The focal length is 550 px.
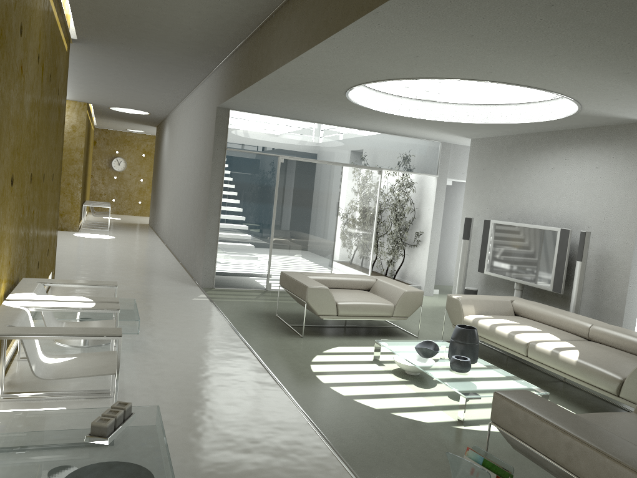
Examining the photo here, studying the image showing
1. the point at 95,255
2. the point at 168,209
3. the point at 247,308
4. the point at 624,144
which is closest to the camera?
the point at 624,144

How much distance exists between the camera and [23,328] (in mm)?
3037

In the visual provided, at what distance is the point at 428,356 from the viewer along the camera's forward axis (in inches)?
194

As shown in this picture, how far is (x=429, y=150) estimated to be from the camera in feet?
31.1

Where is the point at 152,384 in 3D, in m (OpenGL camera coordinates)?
(-1.26, -1.11, -4.21)

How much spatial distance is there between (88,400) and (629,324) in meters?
5.48

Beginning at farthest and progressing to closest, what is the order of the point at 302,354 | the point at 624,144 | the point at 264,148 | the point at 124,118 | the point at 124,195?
1. the point at 124,195
2. the point at 124,118
3. the point at 264,148
4. the point at 624,144
5. the point at 302,354

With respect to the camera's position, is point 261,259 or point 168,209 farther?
point 168,209

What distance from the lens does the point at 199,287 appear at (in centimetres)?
830

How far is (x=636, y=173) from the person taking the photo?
19.7 feet

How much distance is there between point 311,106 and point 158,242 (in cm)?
785

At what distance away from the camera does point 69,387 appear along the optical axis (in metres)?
4.00

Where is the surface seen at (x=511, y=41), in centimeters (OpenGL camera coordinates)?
(128, 131, -367)

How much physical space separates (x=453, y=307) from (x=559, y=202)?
6.73ft

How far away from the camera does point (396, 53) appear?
424 cm

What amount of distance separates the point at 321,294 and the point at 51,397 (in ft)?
9.81

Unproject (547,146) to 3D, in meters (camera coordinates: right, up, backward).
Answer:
(2.99, 1.20, -7.24)

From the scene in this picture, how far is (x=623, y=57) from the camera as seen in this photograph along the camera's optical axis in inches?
148

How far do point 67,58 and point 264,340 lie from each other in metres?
4.72

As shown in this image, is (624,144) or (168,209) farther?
(168,209)

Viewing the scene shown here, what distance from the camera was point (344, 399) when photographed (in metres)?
4.31

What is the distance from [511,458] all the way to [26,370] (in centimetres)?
356

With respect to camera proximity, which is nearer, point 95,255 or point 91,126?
point 95,255
